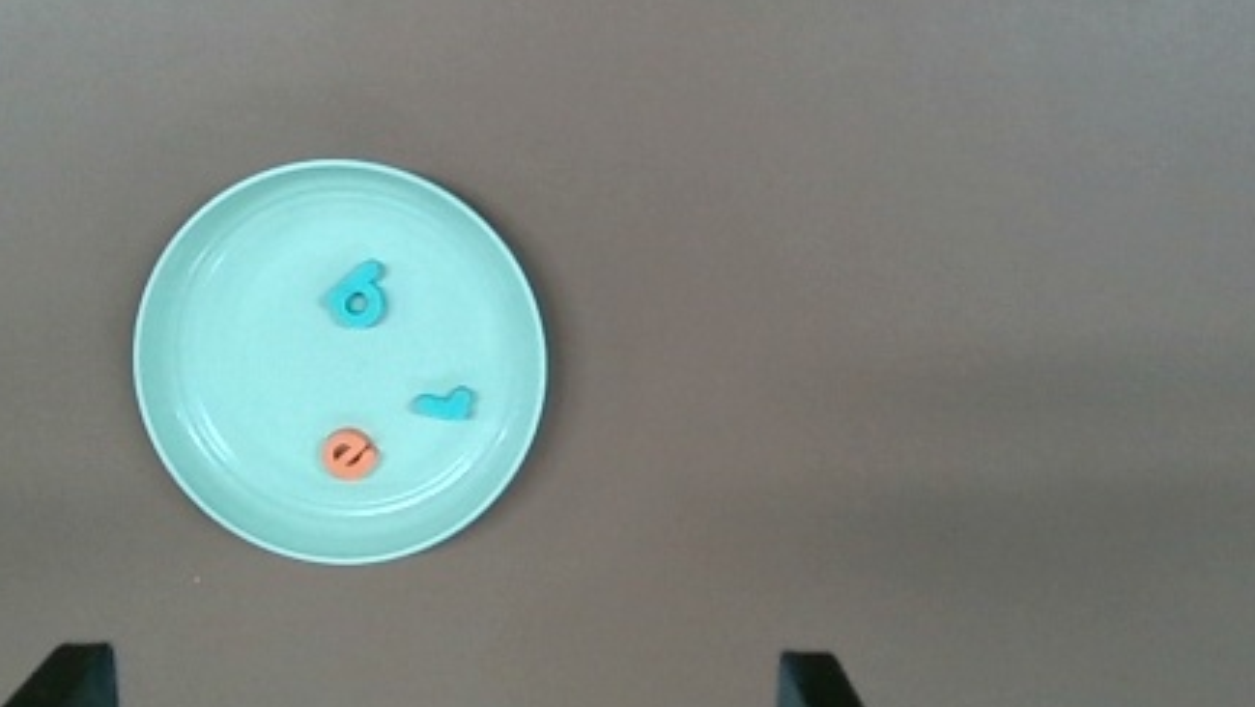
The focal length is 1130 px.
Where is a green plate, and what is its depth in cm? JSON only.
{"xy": [270, 352], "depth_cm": 55.7}
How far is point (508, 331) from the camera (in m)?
0.55
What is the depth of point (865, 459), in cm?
56.3
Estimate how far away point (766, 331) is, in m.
0.56
